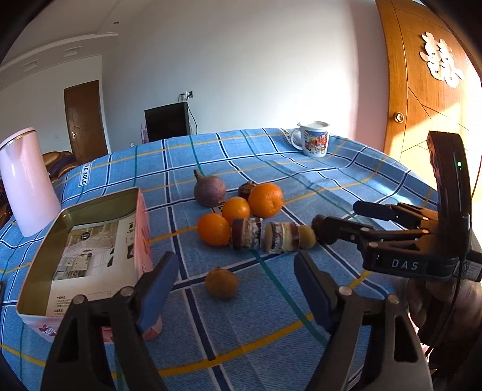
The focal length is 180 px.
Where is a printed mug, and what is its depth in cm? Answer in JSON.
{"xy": [313, 138], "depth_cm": 45.9}
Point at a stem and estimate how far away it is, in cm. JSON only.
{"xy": [197, 174], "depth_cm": 25.8}
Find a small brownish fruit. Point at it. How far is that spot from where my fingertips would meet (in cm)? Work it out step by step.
Where the fingertips would meet: at (235, 253), depth ~ 13.1 cm
Small brownish fruit: at (221, 283), depth ~ 13.9 cm
Ahead = object depth - fingertip depth = 13.9 - 13.1 = 0.8 cm
Right of the fingertips ~ -1.1 cm
Down from the fingertips ~ 2.8 cm
Straight-line distance = sqrt(ahead**2 + right**2 + down**2) = sqrt(0.8**2 + (-1.1)**2 + 2.8**2) = 3.1 cm
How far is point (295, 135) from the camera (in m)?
0.56
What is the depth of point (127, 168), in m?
0.39
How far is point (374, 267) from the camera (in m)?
0.10
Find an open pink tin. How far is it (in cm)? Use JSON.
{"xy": [90, 250], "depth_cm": 18.7}
